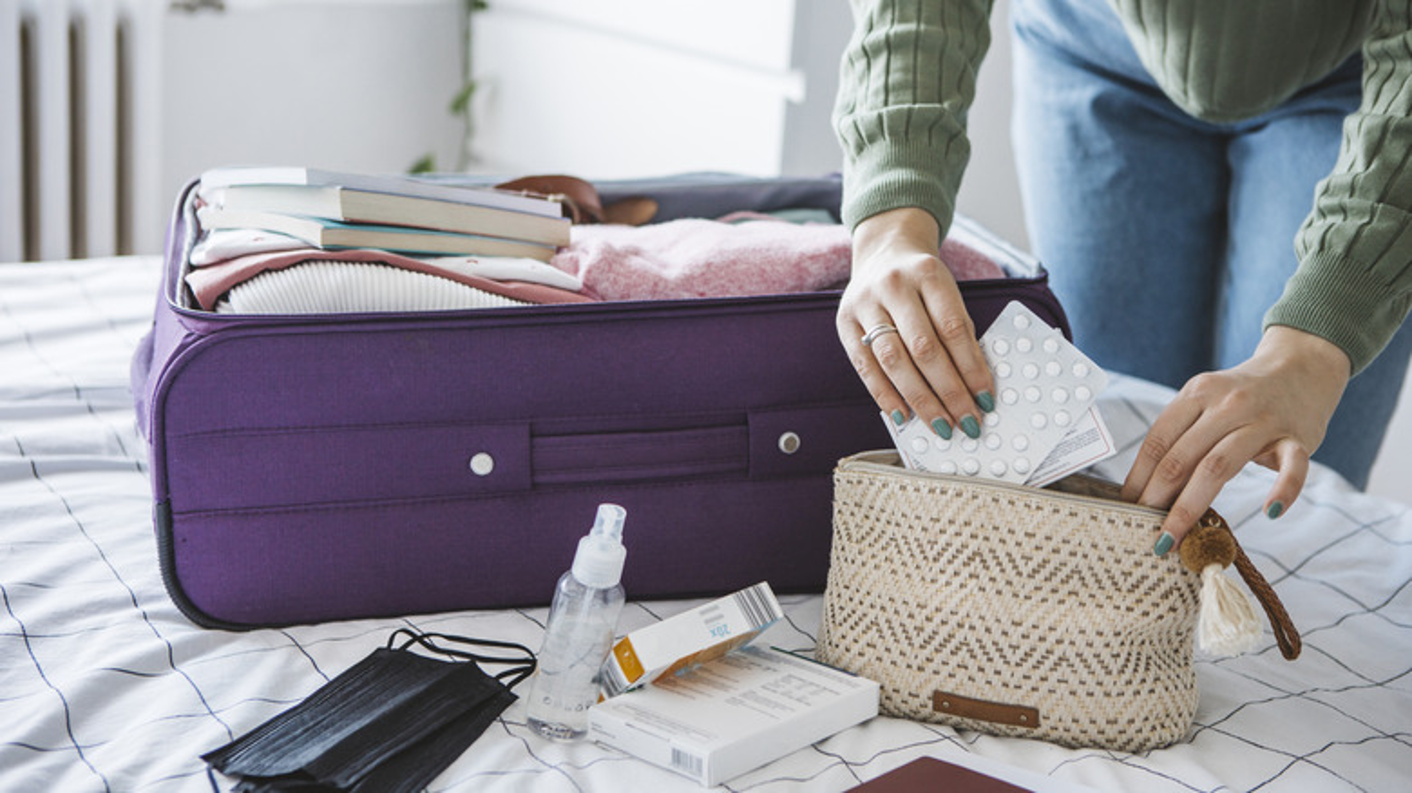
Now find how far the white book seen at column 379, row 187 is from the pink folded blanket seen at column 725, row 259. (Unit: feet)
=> 0.8 feet
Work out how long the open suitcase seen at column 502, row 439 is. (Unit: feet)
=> 2.0 feet
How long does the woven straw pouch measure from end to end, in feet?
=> 0.9 feet
